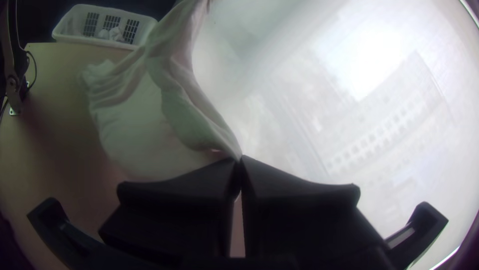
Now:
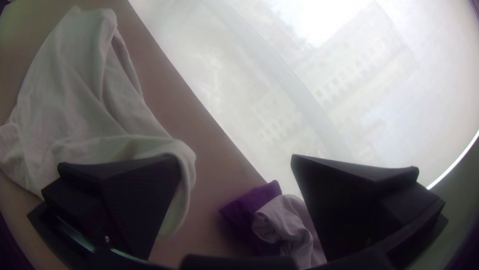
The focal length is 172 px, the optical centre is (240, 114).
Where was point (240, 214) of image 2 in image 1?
out of view
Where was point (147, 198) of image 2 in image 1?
on the gripper
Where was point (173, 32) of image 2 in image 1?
[229, 116]
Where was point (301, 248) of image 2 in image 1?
out of view
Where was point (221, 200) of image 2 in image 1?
out of view
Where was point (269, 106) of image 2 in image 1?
hidden
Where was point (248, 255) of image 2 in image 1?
out of view
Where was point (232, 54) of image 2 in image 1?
[282, 158]
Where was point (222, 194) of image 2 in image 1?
out of view
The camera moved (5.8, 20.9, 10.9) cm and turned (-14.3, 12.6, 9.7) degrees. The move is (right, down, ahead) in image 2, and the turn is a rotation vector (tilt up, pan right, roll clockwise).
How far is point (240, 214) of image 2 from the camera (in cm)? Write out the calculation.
In image 1: out of view, so can't triangulate
Depth by eye ~ 27.2 cm
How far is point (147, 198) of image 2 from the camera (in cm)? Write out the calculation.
In image 1: it moves with the camera, so can't triangulate
Depth by eye ~ 6.2 cm
